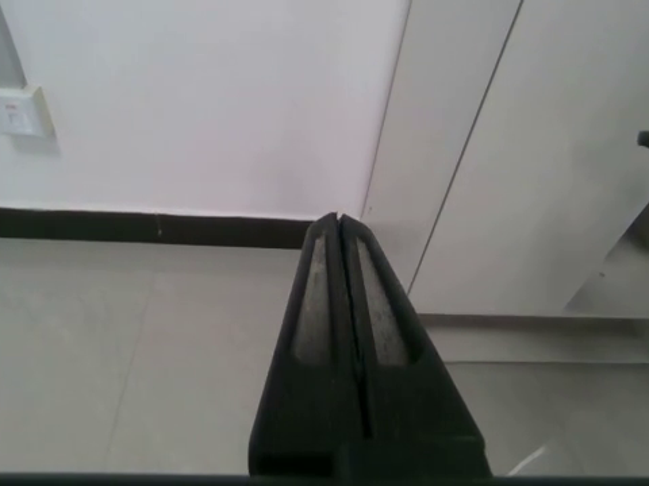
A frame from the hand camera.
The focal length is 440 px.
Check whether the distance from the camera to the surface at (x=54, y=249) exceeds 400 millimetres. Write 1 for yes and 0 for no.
1
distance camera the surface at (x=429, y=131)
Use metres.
Approx. 0.454 metres.
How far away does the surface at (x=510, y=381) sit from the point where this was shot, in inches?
Approx. 25.2 inches.
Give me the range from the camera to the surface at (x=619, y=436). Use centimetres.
Approx. 61.3 centimetres.
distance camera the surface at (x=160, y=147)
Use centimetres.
Approx. 60.4 centimetres.
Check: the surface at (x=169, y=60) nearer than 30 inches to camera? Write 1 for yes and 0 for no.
1
